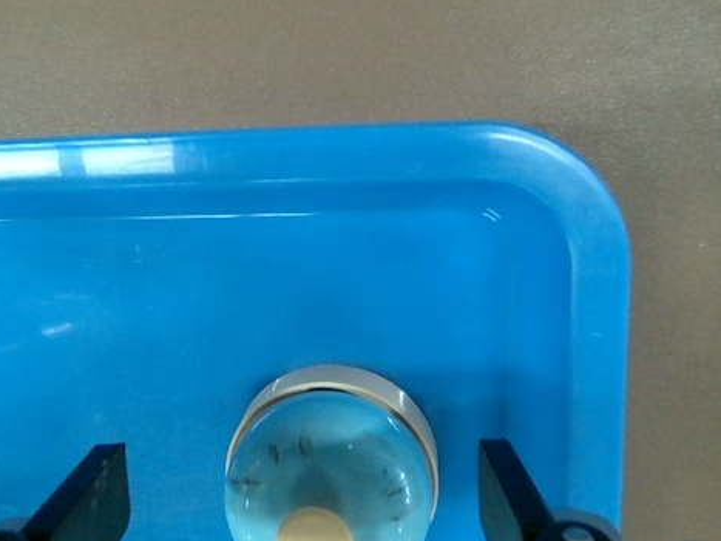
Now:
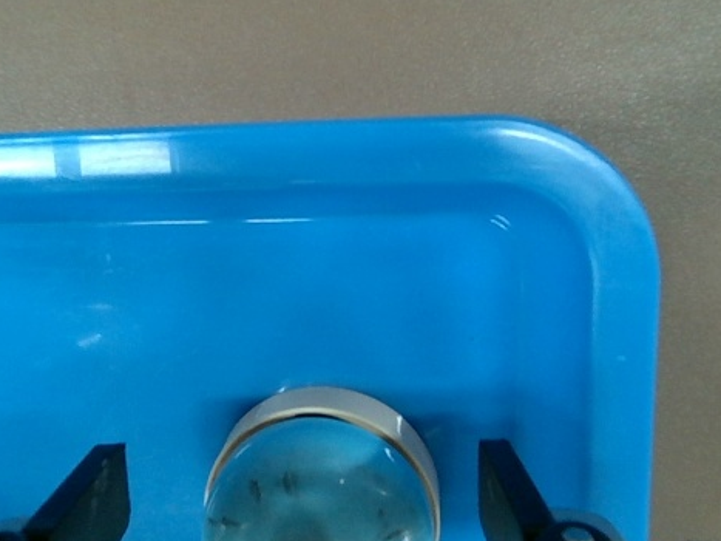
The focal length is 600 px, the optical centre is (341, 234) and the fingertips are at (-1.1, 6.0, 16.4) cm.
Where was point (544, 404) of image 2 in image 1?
[529, 378]
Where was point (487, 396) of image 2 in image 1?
[478, 372]
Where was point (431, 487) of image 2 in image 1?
[430, 453]
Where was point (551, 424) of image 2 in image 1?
[536, 398]
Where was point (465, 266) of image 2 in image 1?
[459, 256]
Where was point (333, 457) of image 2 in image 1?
[342, 425]
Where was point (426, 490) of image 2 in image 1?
[426, 455]
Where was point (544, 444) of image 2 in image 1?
[529, 418]
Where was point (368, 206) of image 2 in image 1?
[370, 201]
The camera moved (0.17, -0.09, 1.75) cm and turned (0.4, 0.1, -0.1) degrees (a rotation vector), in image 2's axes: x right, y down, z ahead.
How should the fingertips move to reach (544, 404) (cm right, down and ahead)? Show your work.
Same point in image 1: (529, 378)
Lens distortion: small
Without the rotation = (529, 378) rotated by (-0.4, -0.1, 0.1) degrees = (528, 383)
Disparity in y = 383 - 404 = -21 px
Pixels from centre = 383 - 234 = 149 px
Depth = (focal length × move down - pixels from centre × move ahead) / disparity = (600 × (-0.09) - 149 × 1.75) / (-21) = (-54 - 260.75) / (-21) = -314.75 / (-21) = 15.0 cm
Right of the camera = (x - centre x) × depth / focal length = (544 - 341) × 15.0 / 600 = 5.1 cm
Down from the camera = (y - centre y) × depth / focal length = (404 - 234) × 15.0 / 600 = 4.2 cm
Offset = (right, down, depth) - fingertips = (5.1, 4.2, 15.0) - (-1.1, 6.0, 16.4) = (6.2, -1.8, -1.4) cm
Is that point where the fingertips would close? no
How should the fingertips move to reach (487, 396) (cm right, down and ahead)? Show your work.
Same point in image 1: (478, 372)
Lens distortion: small
Without the rotation = (478, 372) rotated by (-0.4, -0.1, 0.1) degrees = (477, 377)
Disparity in y = 377 - 396 = -19 px
Pixels from centre = 377 - 234 = 143 px
Depth = (focal length × move down - pixels from centre × move ahead) / disparity = (600 × (-0.09) - 143 × 1.75) / (-19) = (-54 - 250.25) / (-19) = -304.25 / (-19) = 16.0 cm
Right of the camera = (x - centre x) × depth / focal length = (487 - 341) × 16.0 / 600 = 3.9 cm
Down from the camera = (y - centre y) × depth / focal length = (396 - 234) × 16.0 / 600 = 4.3 cm
Offset = (right, down, depth) - fingertips = (3.9, 4.3, 16.0) - (-1.1, 6.0, 16.4) = (5.0, -1.7, -0.4) cm
Is that point where the fingertips would close? no
